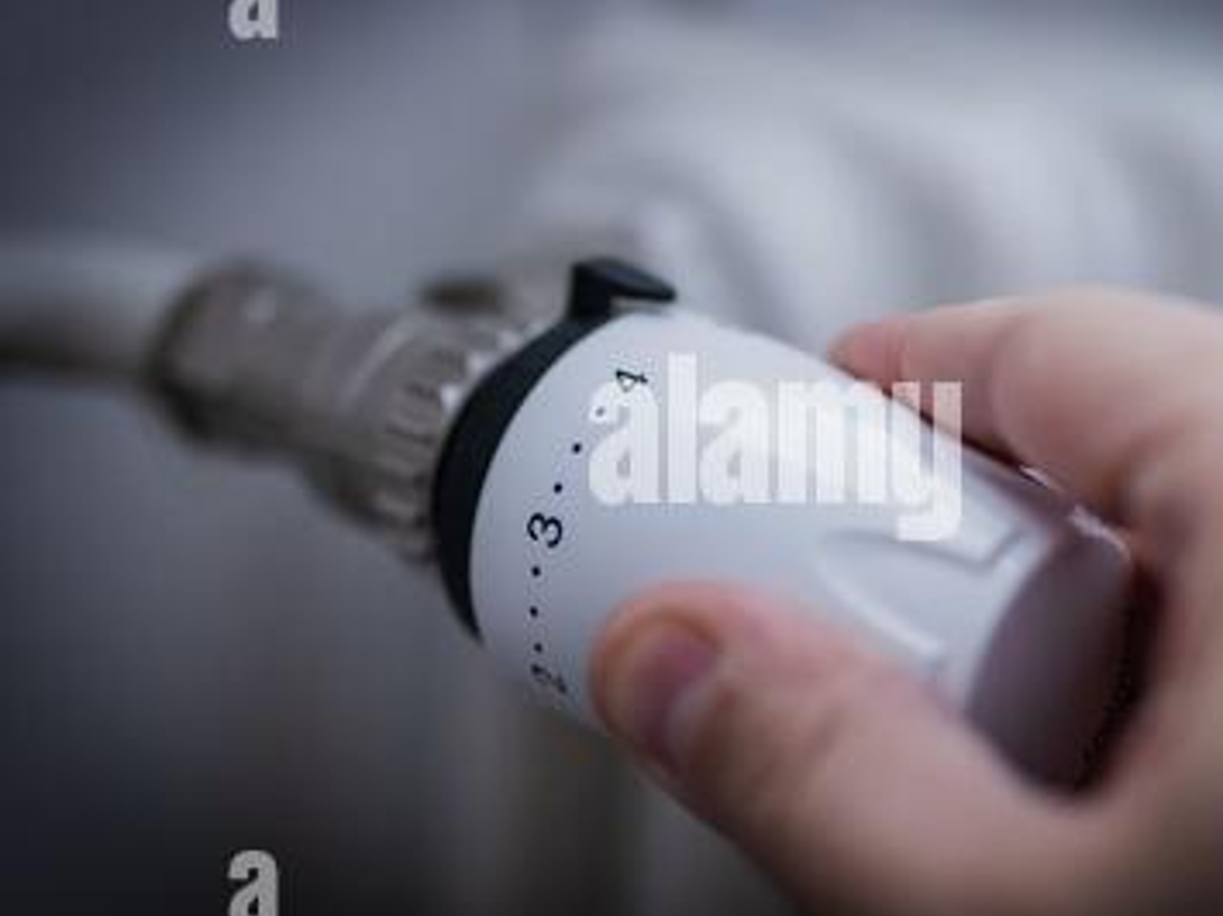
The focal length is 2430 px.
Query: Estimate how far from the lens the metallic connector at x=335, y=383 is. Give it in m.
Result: 0.365 meters
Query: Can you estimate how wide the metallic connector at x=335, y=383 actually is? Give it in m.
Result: 0.027 meters
